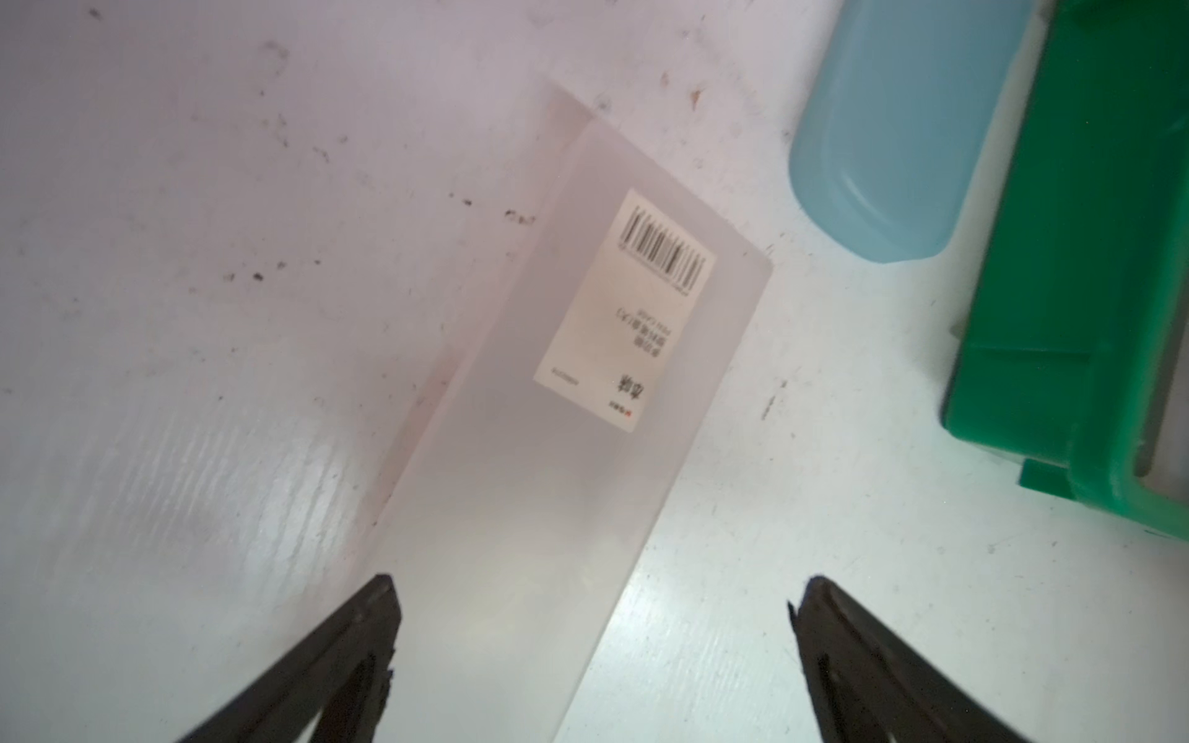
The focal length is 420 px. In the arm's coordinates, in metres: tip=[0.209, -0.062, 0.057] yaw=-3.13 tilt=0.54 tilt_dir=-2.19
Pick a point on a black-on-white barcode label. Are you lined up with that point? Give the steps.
Black-on-white barcode label: pixel (633, 303)
Where the gripper would land: (564, 545)
Gap right in the picture ≈ 0.018 m
Gap up in the picture ≈ 0.066 m
Picture right, in the arm's axes = (cos(yaw), sin(yaw)) = (cos(-3.13), sin(-3.13)) = (-1.000, -0.012)
Picture up, in the arm's axes = (-sin(yaw), cos(yaw)) = (0.012, -1.000)
Move = gap right * picture right + gap up * picture up = 0.018 * (-1.000, -0.012) + 0.066 * (0.012, -1.000) = (-0.017, -0.066) m
Goal = tip + move = (0.209, -0.062) + (-0.017, -0.066) = (0.192, -0.128) m
Distance to move = sqrt((-0.017)^2 + (-0.066)^2) = 0.068 m
Lined up (within 0.02 m)? 0.068 >= 0.02, so no
